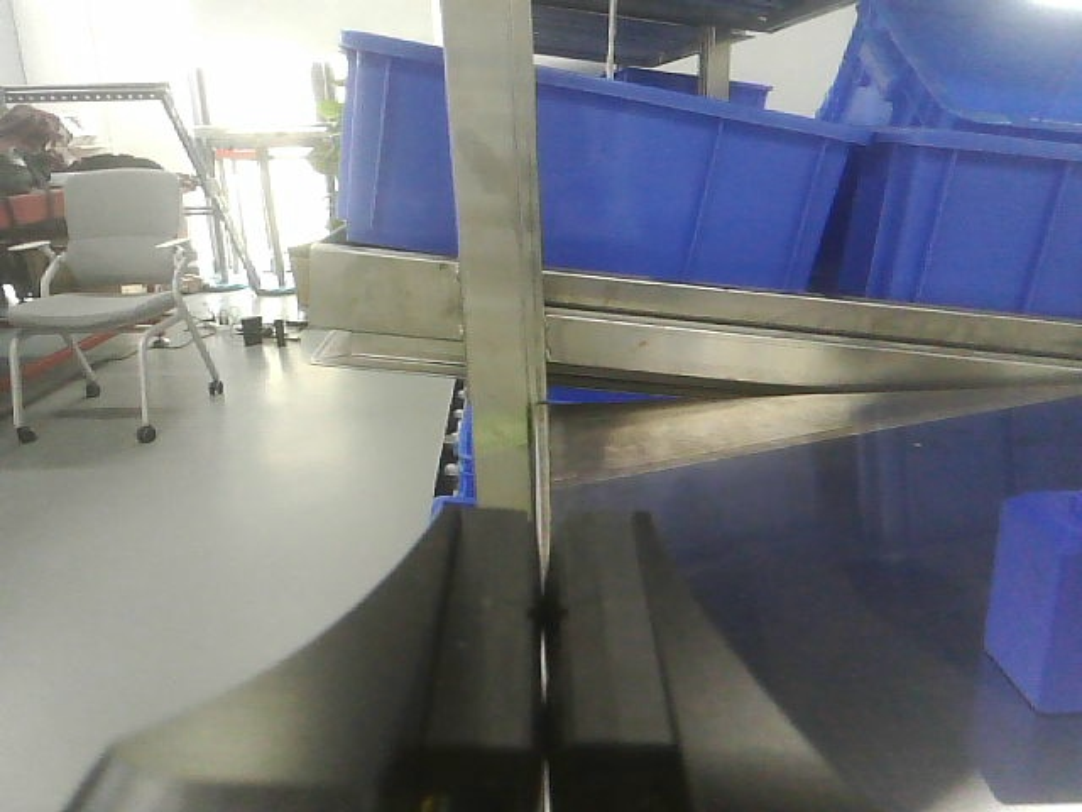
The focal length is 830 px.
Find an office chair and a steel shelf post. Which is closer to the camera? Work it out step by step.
Office chair: pixel (102, 254), depth ~ 270.0 cm
Steel shelf post: pixel (499, 254), depth ~ 62.2 cm
Comparison: 62.2 < 270.0
Closer to the camera: steel shelf post
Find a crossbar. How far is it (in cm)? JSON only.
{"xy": [761, 323], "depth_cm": 70.6}
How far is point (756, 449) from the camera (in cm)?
57.2
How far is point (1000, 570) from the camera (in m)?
0.339
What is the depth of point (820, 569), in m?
0.421
